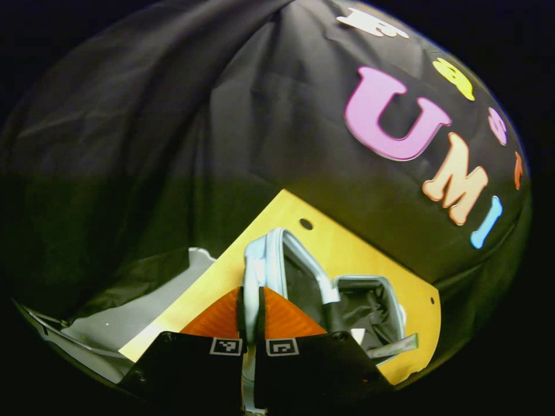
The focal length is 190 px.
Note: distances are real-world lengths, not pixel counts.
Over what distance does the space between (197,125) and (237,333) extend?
0.681 meters

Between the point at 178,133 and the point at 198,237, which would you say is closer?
the point at 178,133

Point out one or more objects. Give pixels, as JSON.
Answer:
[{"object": "pack", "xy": [393, 345]}]

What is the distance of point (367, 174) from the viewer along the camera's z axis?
0.563 metres

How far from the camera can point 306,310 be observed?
0.283m

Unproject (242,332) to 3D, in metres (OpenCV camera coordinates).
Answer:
(-0.016, 0.076, 0.076)

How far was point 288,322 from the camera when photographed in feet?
0.292

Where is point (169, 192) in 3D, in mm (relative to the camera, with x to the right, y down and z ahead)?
(-411, -69, 620)

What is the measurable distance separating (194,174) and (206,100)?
0.346 meters

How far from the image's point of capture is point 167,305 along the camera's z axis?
62.8cm

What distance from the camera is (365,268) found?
1.789ft

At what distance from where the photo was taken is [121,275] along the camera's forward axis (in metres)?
0.514

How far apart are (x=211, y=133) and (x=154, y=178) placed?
28.3cm

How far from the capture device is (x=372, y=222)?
629mm

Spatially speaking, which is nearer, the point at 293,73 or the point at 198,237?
the point at 293,73

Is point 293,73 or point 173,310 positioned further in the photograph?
point 293,73

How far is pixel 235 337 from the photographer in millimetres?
71

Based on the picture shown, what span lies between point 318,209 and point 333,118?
0.370 meters
